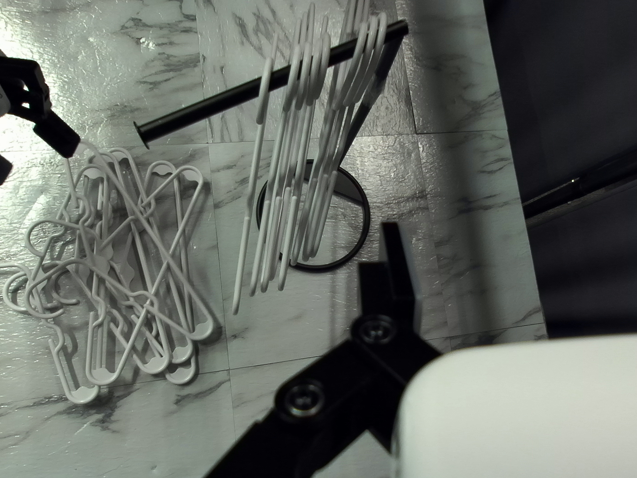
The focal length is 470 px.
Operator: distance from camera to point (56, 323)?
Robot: About 57.9 cm from the camera.
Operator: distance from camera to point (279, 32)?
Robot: About 70.6 cm from the camera.
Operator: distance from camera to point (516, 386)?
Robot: About 6.9 cm from the camera.
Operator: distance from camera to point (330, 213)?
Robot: About 66.9 cm from the camera.
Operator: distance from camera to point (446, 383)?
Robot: About 7.1 cm from the camera.
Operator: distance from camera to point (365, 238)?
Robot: About 66.7 cm from the camera.
